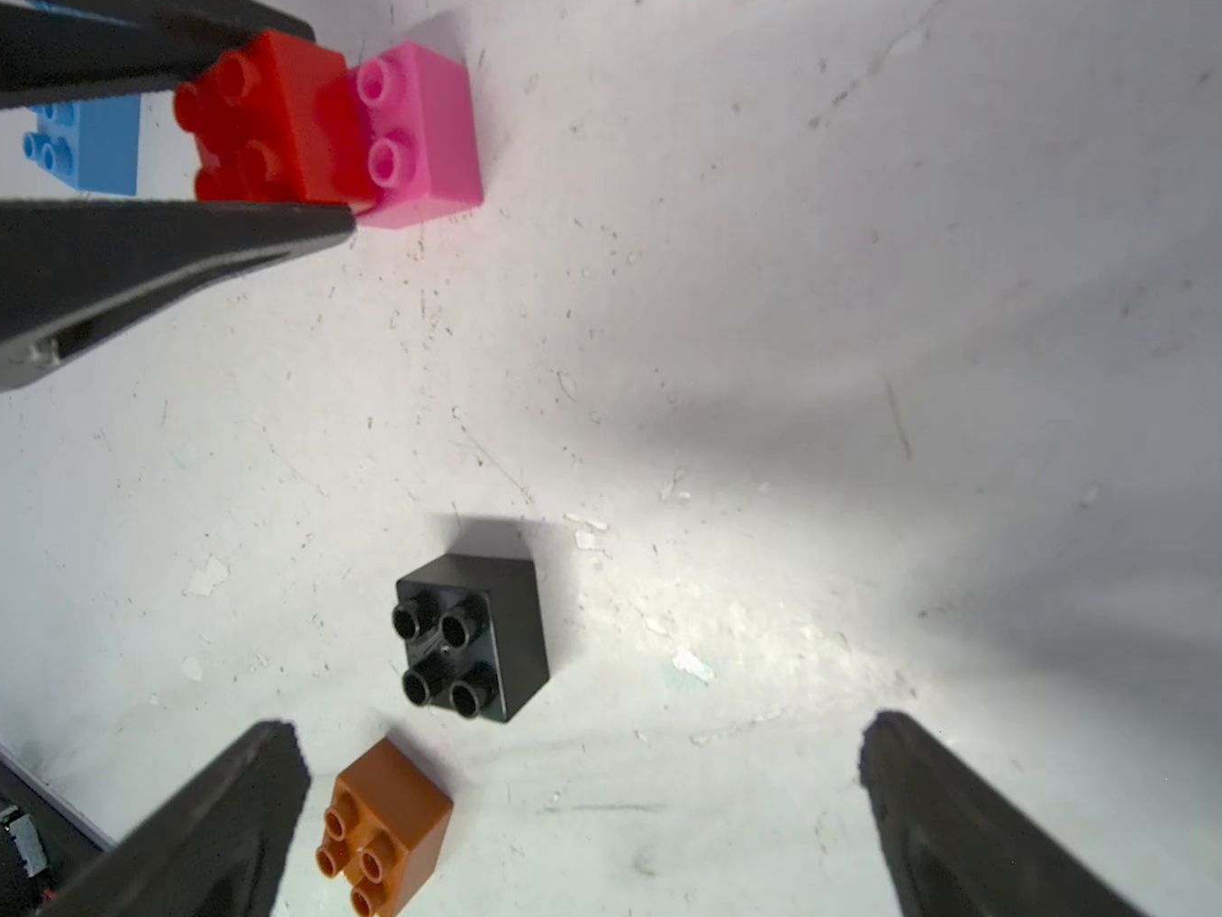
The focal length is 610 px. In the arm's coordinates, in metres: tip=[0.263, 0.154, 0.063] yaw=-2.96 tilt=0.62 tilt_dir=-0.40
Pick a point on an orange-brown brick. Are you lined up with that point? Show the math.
Orange-brown brick: pixel (389, 812)
Spot straight below the gripper: (691, 615)
Gap right in the image ≈ -0.085 m
Gap up in the image ≈ -0.073 m
Image right, in the arm's axes = (cos(yaw), sin(yaw)) = (cos(-2.96), sin(-2.96)) = (-0.984, -0.181)
Image up, in the arm's axes = (-sin(yaw), cos(yaw)) = (0.181, -0.984)
Move = gap right × image right + gap up × image up = -0.085 × (-0.984, -0.181) + (-0.073) × (0.181, -0.984) = (0.070, 0.087) m
Target = tip + move = (0.263, 0.154) + (0.070, 0.087) = (0.333, 0.241) m
Length of the move = √(0.070² + 0.087²) = 0.112 m
Lined up (within 0.02 m)? 0.112 ≥ 0.02, so no
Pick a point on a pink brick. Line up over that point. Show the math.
Pink brick: pixel (413, 88)
Spot straight below the gripper: (691, 615)
Gap right in the image ≈ -0.056 m
Gap up in the image ≈ 0.108 m
Image right, in the arm's axes = (cos(yaw), sin(yaw)) = (cos(-2.96), sin(-2.96)) = (-0.984, -0.181)
Image up, in the arm's axes = (-sin(yaw), cos(yaw)) = (0.181, -0.984)
Move = gap right × image right + gap up × image up = -0.056 × (-0.984, -0.181) + 0.108 × (0.181, -0.984) = (0.075, -0.096) m
Target = tip + move = (0.263, 0.154) + (0.075, -0.096) = (0.338, 0.058) m
Length of the move = √(0.075² + (-0.096)²) = 0.122 m
Lined up already (within 0.02 m)? 0.122 ≥ 0.02, so no
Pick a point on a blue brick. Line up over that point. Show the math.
Blue brick: pixel (83, 144)
Spot straight below the gripper: (691, 615)
Gap right in the image ≈ -0.216 m
Gap up in the image ≈ 0.117 m
Image right, in the arm's axes = (cos(yaw), sin(yaw)) = (cos(-2.96), sin(-2.96)) = (-0.984, -0.181)
Image up, in the arm's axes = (-sin(yaw), cos(yaw)) = (0.181, -0.984)
Move = gap right × image right + gap up × image up = -0.216 × (-0.984, -0.181) + 0.117 × (0.181, -0.984) = (0.234, -0.076) m
Target = tip + move = (0.263, 0.154) + (0.234, -0.076) = (0.497, 0.078) m
Length of the move = √(0.234² + (-0.076)²) = 0.246 m
Lined up already (within 0.02 m)? 0.246 ≥ 0.02, so no
